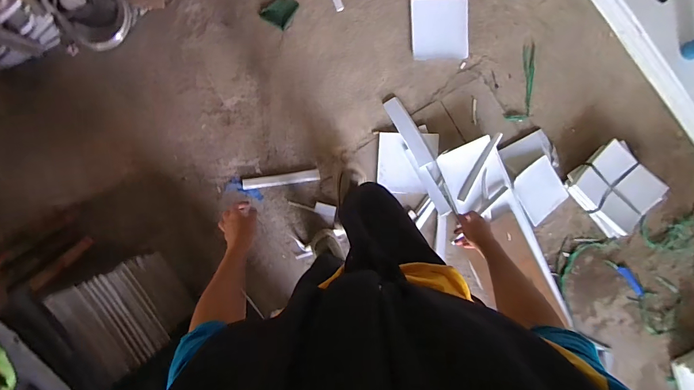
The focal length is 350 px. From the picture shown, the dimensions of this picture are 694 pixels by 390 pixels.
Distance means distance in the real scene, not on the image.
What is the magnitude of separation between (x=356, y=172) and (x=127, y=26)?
93.5 cm

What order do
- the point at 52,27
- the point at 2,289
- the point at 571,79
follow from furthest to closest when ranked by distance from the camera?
the point at 571,79 > the point at 52,27 > the point at 2,289

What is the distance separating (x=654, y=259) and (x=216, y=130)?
1816mm

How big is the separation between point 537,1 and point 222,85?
126.5 cm

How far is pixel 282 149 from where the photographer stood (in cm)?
132.0

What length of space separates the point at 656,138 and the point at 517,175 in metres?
0.646

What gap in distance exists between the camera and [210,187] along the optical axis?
4.259 feet

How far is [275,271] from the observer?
1.318 meters

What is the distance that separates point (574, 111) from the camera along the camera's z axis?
1.351 meters

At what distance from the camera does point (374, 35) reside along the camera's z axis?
1.341 metres

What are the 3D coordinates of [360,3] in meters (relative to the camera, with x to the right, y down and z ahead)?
(0.052, -0.732, 1.342)

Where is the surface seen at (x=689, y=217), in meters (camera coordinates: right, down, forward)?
(1.432, 0.093, 1.467)

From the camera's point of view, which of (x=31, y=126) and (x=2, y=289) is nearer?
(x=2, y=289)

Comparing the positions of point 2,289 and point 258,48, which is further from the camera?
point 258,48

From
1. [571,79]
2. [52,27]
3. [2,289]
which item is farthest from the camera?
[571,79]

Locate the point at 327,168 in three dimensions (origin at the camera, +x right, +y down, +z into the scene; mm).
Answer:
(-76, -102, 1338)

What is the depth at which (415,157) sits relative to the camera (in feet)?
4.349

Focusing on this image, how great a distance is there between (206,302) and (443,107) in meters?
1.165

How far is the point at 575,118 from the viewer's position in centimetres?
135.1

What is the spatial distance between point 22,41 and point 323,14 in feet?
3.219

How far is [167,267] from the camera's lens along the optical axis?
4.210 ft

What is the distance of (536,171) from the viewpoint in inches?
53.10
